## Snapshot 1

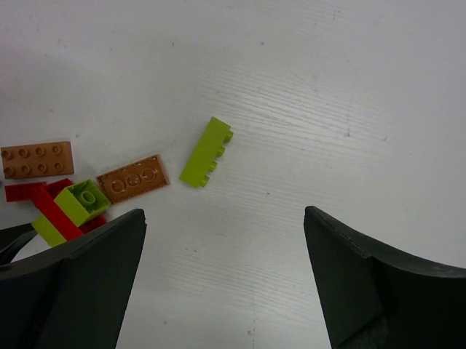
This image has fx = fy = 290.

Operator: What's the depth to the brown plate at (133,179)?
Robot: The depth is 279 mm.
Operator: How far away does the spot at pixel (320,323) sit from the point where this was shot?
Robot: 300 mm, roughly.
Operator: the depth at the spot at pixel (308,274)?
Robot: 296 mm or so.
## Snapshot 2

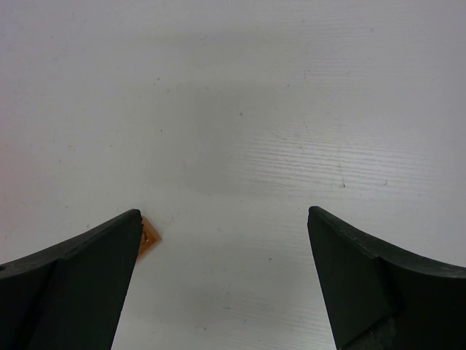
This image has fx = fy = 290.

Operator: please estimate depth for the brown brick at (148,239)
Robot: About 290 mm.
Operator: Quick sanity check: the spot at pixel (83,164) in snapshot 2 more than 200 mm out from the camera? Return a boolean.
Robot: true
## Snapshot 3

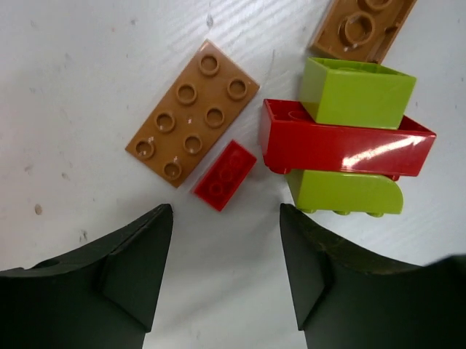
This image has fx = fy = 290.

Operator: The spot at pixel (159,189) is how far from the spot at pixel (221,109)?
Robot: I get 54 mm.
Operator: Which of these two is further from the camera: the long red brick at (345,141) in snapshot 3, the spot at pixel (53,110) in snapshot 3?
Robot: The spot at pixel (53,110) in snapshot 3 is the more distant one.
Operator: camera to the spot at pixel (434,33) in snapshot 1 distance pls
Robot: 281 mm from the camera.
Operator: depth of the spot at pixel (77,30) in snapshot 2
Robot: Roughly 339 mm from the viewpoint.
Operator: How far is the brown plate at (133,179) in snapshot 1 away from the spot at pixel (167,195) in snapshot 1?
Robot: 36 mm or so.
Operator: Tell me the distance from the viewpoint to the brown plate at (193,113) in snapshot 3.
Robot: Its depth is about 131 mm.
